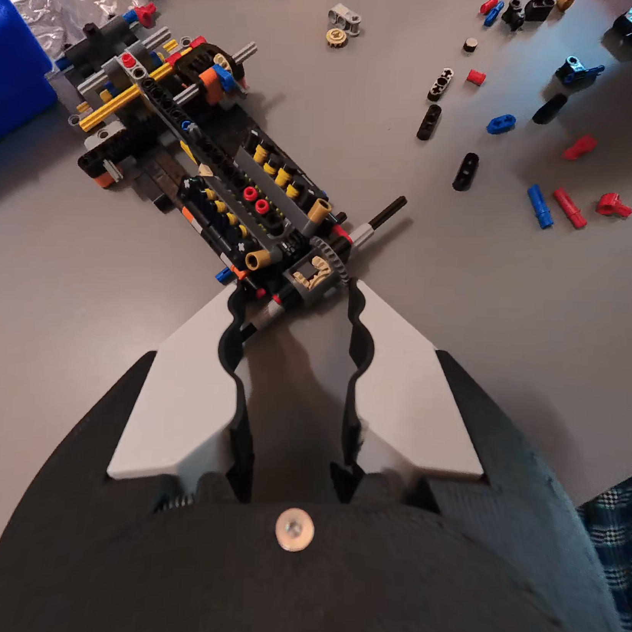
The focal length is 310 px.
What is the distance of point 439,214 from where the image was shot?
17.3 cm

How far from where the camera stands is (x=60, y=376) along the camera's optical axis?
140 millimetres

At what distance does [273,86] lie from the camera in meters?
0.189

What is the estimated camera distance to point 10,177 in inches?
6.47

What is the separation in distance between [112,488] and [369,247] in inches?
5.76

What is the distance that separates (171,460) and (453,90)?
243 mm

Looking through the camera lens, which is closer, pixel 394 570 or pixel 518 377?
pixel 394 570

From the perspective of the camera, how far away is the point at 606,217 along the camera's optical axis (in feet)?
0.583

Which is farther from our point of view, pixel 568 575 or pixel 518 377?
pixel 518 377

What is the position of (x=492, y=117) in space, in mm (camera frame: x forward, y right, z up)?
(191, 104, 119)

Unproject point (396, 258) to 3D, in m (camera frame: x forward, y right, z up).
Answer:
(0.166, 0.041, 0.030)

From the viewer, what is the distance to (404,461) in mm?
64

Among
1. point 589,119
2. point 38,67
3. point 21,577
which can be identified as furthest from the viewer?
point 589,119

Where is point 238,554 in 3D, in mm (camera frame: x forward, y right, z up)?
(46, -12, -36)

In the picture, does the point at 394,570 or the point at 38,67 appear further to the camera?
the point at 38,67

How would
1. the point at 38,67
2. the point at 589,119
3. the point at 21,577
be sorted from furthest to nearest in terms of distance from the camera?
the point at 589,119, the point at 38,67, the point at 21,577

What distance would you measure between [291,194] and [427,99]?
0.398 feet

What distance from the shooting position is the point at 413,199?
0.175m

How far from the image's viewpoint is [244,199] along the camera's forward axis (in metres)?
0.140

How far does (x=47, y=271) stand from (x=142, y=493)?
0.156 meters

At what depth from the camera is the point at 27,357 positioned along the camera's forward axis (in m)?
0.141

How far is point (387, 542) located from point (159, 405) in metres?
0.056
